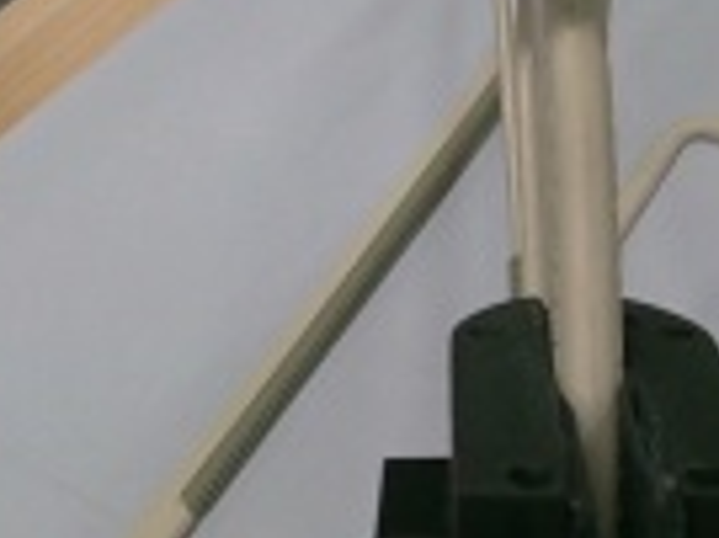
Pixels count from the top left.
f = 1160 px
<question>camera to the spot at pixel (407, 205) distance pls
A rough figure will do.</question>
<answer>approximately 12 in</answer>
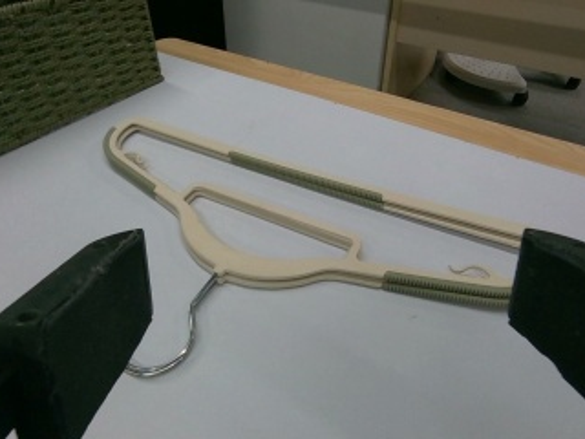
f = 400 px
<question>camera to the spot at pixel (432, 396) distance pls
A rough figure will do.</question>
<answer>approximately 8 in</answer>
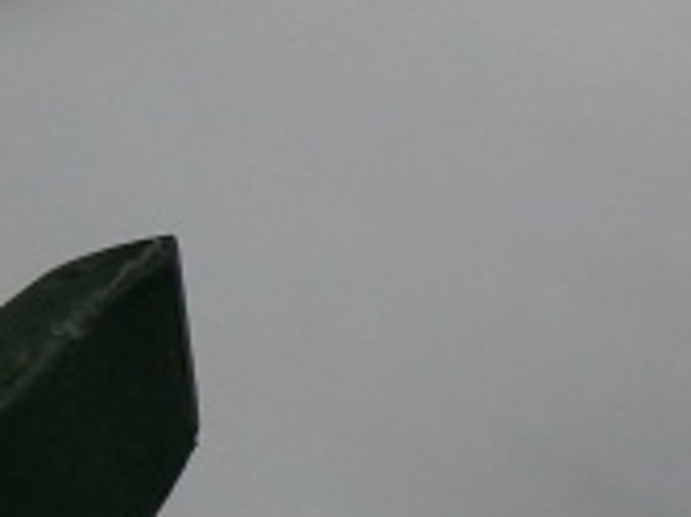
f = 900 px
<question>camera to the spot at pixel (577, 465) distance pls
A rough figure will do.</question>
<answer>approximately 9 in</answer>
